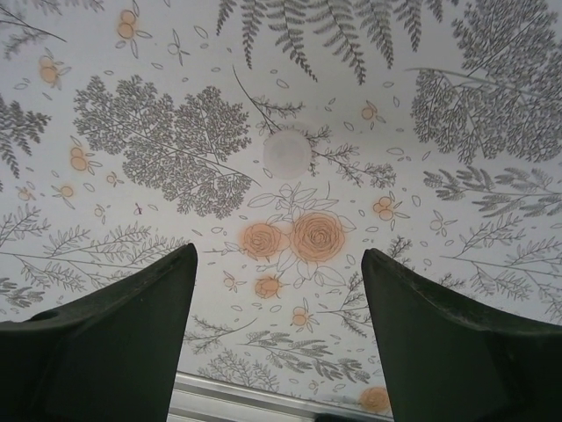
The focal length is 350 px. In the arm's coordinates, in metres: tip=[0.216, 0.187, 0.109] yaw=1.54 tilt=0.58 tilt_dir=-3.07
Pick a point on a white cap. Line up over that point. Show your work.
White cap: pixel (287, 152)
Spot straight below the gripper: (290, 196)
Error right in the image ≈ -0.002 m
Error up in the image ≈ 0.031 m
Image right, in the arm's axes = (cos(yaw), sin(yaw)) = (cos(1.54), sin(1.54)) = (0.031, 1.000)
Image up, in the arm's axes = (-sin(yaw), cos(yaw)) = (-1.000, 0.031)
Move = error right × image right + error up × image up = -0.002 × (0.031, 1.000) + 0.031 × (-1.000, 0.031) = (-0.031, -0.001) m
New position = tip + move = (0.216, 0.187) + (-0.031, -0.001) = (0.185, 0.186) m
Length of the move = √((-0.031)² + (-0.001)²) = 0.031 m
Lined up to begin with (within 0.02 m)? 0.031 ≥ 0.02, so no
